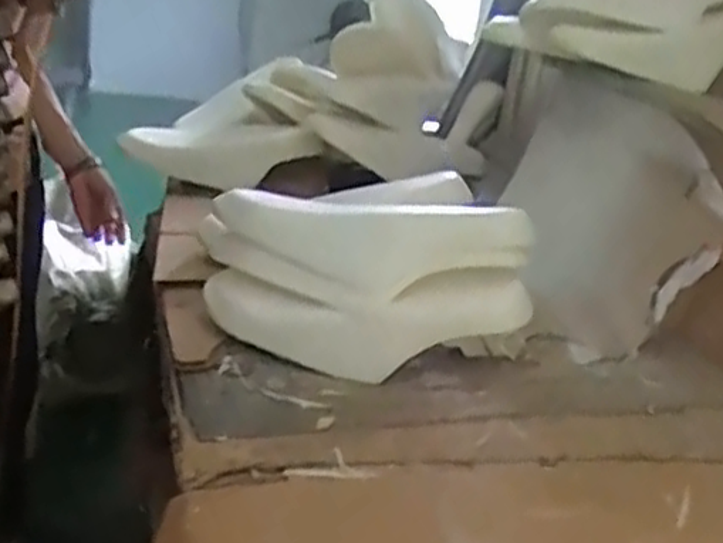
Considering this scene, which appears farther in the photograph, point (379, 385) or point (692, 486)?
point (379, 385)

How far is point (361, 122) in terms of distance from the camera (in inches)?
87.86

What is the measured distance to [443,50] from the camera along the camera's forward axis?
7.671 ft

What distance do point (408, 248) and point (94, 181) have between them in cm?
62.2

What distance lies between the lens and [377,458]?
115.2 centimetres

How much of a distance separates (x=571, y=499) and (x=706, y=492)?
0.182 metres

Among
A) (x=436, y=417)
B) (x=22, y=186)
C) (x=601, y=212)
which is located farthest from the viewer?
(x=601, y=212)

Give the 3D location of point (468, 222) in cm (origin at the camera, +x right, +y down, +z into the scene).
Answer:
(15.0, -6.9, 127.8)

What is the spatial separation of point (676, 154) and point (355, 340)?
0.671 metres

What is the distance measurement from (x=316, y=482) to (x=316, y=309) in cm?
28.6

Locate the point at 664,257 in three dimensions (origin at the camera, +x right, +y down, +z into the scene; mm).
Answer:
(502, -22, 1503)

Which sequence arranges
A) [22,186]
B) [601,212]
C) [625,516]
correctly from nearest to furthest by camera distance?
1. [625,516]
2. [22,186]
3. [601,212]

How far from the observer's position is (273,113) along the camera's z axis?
213.5 cm

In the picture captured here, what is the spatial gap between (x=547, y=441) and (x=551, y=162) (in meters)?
0.749

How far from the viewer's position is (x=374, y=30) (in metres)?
2.189

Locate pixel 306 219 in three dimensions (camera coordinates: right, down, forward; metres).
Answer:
(-0.077, -0.072, 1.264)

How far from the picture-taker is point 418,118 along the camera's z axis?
91.21 inches

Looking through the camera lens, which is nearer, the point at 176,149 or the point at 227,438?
the point at 227,438

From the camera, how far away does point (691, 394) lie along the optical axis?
4.519 ft

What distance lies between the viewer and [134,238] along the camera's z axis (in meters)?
2.405

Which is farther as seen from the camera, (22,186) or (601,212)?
(601,212)

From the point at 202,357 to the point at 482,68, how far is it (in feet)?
4.462

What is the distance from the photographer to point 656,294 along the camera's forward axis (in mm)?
1491
